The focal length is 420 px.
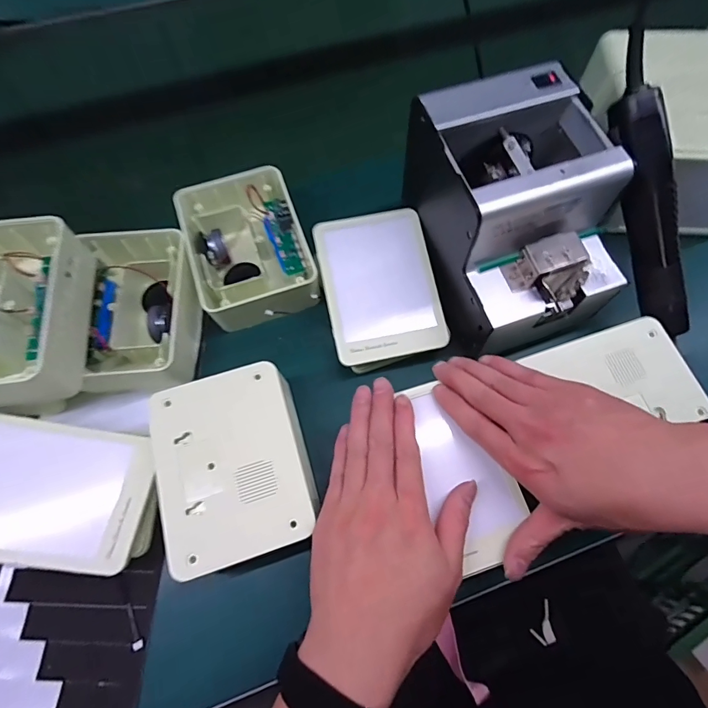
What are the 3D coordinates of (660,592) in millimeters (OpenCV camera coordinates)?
(551, 428, 708)

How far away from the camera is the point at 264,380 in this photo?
335mm

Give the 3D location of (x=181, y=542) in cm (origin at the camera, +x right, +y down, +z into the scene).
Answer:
(-11.7, 13.0, 29.2)

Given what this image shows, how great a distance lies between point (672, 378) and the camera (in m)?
0.317

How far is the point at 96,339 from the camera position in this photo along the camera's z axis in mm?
377

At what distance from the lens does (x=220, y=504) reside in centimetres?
30.3

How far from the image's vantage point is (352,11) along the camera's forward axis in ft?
2.169

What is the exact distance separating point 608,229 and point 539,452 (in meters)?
0.280

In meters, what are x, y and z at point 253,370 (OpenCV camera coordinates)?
(-0.080, 0.013, 0.338)

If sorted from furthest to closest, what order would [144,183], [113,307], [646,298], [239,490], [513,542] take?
[144,183]
[113,307]
[646,298]
[239,490]
[513,542]

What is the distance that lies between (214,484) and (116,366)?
0.185 metres

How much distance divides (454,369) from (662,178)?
0.222m

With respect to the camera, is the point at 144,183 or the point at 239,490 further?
the point at 144,183

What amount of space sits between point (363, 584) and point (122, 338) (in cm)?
30.4

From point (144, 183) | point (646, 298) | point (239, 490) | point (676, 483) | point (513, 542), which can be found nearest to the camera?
point (676, 483)

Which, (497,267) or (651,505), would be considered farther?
(497,267)

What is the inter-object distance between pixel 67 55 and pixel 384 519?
78.3 cm

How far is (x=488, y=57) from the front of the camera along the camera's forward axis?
0.644 m

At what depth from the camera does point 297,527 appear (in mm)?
296

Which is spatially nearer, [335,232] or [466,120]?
[466,120]

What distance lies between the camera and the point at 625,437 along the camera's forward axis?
0.227 m

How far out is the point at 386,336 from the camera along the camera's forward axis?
37.1 cm

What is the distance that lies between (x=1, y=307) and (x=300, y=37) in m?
0.621
